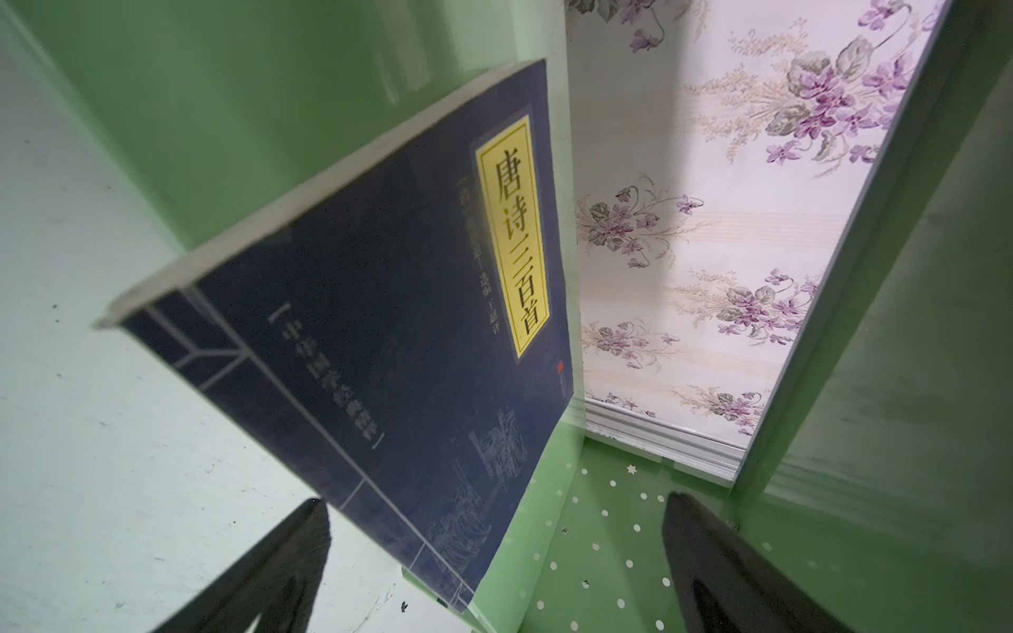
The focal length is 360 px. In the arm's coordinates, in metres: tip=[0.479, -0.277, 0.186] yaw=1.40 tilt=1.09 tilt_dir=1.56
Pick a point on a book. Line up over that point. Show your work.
Book: pixel (364, 322)
Spot straight below the gripper: (399, 466)
Offset right in the picture ≈ -0.008 m
Offset up in the picture ≈ 0.048 m
Picture right, in the arm's axes = (cos(yaw), sin(yaw)) = (cos(1.40), sin(1.40)) = (0.170, 0.985)
Picture up, in the arm's axes = (-sin(yaw), cos(yaw)) = (-0.985, 0.170)
Move = offset right × picture right + offset up × picture up = -0.008 × (0.170, 0.985) + 0.048 × (-0.985, 0.170) = (-0.049, 0.000) m
Target = tip + move = (0.479, -0.277) + (-0.049, 0.000) = (0.430, -0.277) m
Length of the move = √((-0.049)² + 0.000²) = 0.049 m
Lined up before the move (within 0.02 m)? 0.049 ≥ 0.02, so no
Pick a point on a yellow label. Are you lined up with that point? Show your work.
Yellow label: pixel (504, 156)
Spot straight below the gripper: (399, 466)
Offset right in the picture ≈ 0.053 m
Offset up in the picture ≈ 0.087 m
Picture right, in the arm's axes = (cos(yaw), sin(yaw)) = (cos(1.40), sin(1.40)) = (0.170, 0.985)
Picture up, in the arm's axes = (-sin(yaw), cos(yaw)) = (-0.985, 0.170)
Move = offset right × picture right + offset up × picture up = 0.053 × (0.170, 0.985) + 0.087 × (-0.985, 0.170) = (-0.077, 0.067) m
Target = tip + move = (0.479, -0.277) + (-0.077, 0.067) = (0.402, -0.210) m
Length of the move = √((-0.077)² + 0.067²) = 0.102 m
Lined up (within 0.02 m)? 0.102 ≥ 0.02, so no
